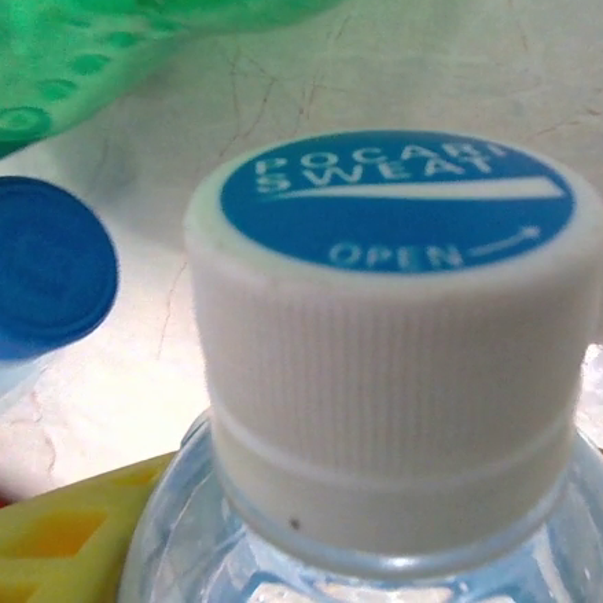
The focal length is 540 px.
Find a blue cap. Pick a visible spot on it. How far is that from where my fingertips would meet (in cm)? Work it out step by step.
Where the fingertips would meet: pixel (381, 478), depth ≈ 9.3 cm
Blue cap: pixel (29, 279), depth ≈ 9.3 cm
Ahead = object depth − fingertip depth = 9.3 − 9.3 = 0.0 cm
Right of the fingertips ≈ -6.1 cm
Down from the fingertips ≈ -3.4 cm
Total distance = √(ahead² + right² + down²) = √(0.0² + (-6.1)² + (-3.4)²) = 7.0 cm
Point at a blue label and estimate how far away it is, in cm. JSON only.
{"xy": [361, 201], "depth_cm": 6.3}
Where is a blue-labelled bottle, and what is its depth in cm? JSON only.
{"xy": [396, 283], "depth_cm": 5.1}
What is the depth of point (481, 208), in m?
0.063
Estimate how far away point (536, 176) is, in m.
0.072
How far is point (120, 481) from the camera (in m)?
0.077
